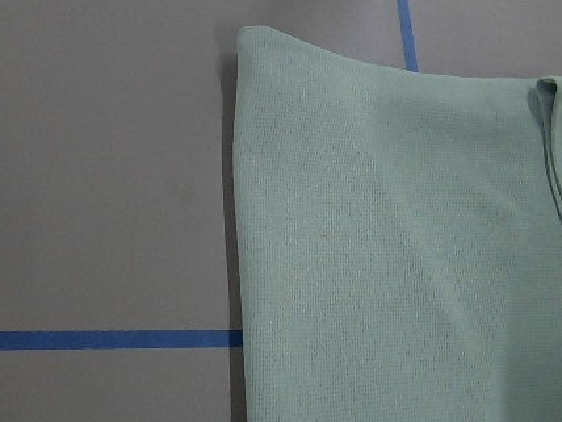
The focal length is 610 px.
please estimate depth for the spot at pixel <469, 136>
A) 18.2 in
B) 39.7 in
A) 18.2 in
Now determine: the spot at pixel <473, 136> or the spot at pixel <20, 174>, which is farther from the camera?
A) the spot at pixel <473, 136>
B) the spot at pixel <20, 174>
A) the spot at pixel <473, 136>
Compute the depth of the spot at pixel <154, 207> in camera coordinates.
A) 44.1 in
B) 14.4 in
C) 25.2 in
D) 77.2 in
B) 14.4 in
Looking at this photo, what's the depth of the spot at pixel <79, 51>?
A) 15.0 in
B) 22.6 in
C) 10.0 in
A) 15.0 in
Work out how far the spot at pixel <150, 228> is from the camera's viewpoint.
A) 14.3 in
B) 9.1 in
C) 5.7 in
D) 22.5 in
A) 14.3 in
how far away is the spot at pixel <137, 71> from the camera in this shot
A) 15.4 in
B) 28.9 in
A) 15.4 in
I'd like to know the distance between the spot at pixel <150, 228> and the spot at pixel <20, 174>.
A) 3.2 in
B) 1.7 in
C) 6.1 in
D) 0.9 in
A) 3.2 in
